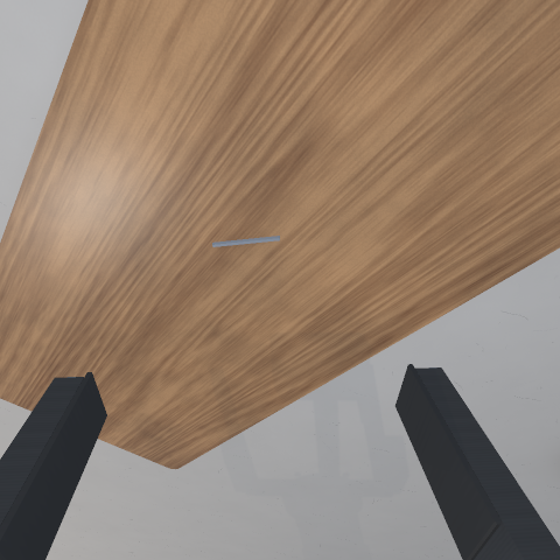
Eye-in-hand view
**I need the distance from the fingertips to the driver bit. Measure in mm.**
103 millimeters

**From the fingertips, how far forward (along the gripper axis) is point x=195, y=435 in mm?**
139 millimeters

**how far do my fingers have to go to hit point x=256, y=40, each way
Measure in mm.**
Right: 4 millimeters; up: 90 millimeters; forward: 94 millimeters

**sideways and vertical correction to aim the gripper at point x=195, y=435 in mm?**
Left: 63 millimeters; down: 221 millimeters

